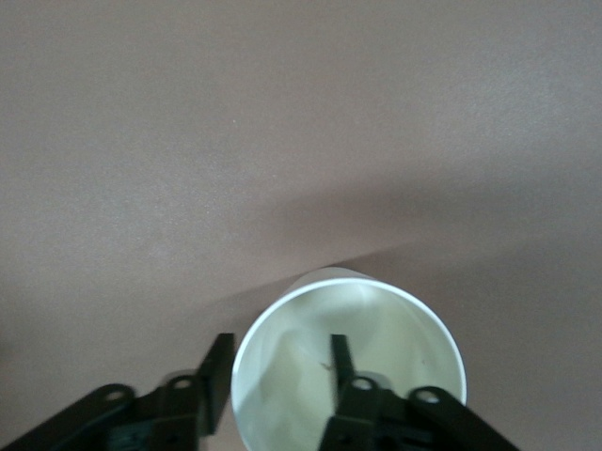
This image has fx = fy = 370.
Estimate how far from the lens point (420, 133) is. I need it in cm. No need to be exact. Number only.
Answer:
19
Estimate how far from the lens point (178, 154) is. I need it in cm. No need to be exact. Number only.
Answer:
20
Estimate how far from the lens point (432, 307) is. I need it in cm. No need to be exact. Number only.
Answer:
20
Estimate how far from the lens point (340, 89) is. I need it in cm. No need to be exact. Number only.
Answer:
19
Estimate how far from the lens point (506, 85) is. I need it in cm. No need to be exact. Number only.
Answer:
19
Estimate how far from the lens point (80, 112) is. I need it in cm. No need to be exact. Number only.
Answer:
20
